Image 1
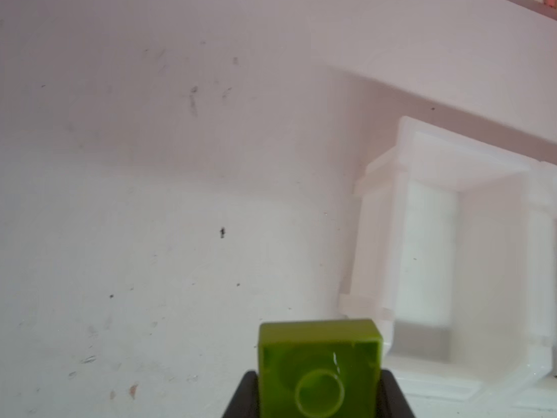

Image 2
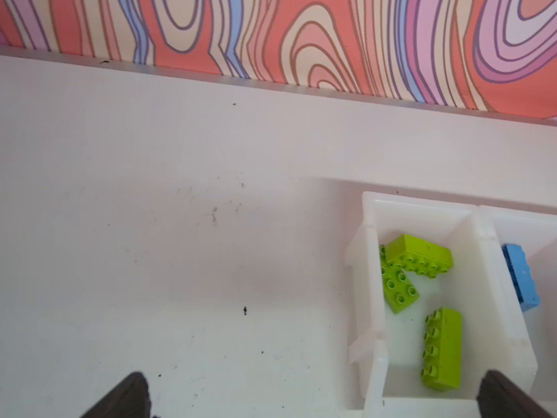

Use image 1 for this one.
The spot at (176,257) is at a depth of 10in.
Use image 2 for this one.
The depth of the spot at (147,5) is 18in.
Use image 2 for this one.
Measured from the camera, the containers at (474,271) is 12in away.
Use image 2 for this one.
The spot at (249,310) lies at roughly 13in from the camera.
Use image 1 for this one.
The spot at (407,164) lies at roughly 9in from the camera.
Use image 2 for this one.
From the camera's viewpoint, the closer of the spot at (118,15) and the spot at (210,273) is the spot at (210,273).
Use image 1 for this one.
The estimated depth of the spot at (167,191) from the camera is 10in.
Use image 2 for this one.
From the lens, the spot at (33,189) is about 15in away.
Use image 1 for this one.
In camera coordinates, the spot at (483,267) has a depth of 10in.
